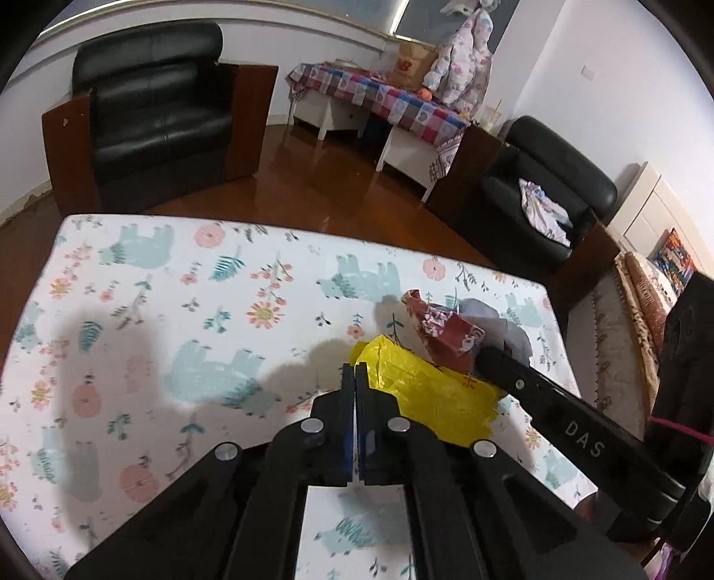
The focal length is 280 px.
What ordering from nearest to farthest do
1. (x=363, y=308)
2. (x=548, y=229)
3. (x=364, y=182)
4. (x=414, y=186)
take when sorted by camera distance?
(x=363, y=308) < (x=548, y=229) < (x=364, y=182) < (x=414, y=186)

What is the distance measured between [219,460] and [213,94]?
4.206 ft

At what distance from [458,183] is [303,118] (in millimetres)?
1264

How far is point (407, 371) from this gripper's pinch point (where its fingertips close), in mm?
29

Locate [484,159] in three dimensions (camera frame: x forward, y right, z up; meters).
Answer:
(1.034, 0.589, 0.659)

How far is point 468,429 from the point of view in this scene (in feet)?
0.431

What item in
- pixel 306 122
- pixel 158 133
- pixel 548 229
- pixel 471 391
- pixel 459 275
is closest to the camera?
pixel 471 391

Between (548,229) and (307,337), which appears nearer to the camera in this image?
(307,337)

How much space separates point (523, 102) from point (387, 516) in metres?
2.102

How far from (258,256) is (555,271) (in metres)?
1.285

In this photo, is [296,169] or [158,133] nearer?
[158,133]

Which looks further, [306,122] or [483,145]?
[306,122]

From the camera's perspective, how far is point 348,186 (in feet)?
4.361

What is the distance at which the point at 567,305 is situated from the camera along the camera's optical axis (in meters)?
1.036

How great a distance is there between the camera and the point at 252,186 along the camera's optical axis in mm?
1100

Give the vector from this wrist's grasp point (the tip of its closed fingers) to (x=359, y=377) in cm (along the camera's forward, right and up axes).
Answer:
(-2.1, 0.2, 0.5)

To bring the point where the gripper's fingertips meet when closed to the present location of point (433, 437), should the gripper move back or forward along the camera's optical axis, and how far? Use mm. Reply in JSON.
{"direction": "back", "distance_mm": 58}

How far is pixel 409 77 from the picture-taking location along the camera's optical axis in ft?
4.194

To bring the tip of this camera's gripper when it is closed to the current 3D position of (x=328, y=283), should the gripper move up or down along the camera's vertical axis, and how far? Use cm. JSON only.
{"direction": "up", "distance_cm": 4.9}

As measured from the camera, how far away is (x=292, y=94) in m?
1.557

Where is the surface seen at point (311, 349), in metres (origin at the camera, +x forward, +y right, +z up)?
(0.163, -0.026, -0.028)

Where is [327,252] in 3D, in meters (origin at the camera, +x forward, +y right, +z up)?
(0.205, -0.021, 0.038)

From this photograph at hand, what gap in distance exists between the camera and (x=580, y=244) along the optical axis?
0.879 meters

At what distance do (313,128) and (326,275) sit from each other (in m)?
2.083

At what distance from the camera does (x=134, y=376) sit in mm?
114

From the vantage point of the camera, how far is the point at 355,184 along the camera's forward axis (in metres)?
1.364

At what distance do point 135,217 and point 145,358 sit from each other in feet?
0.404
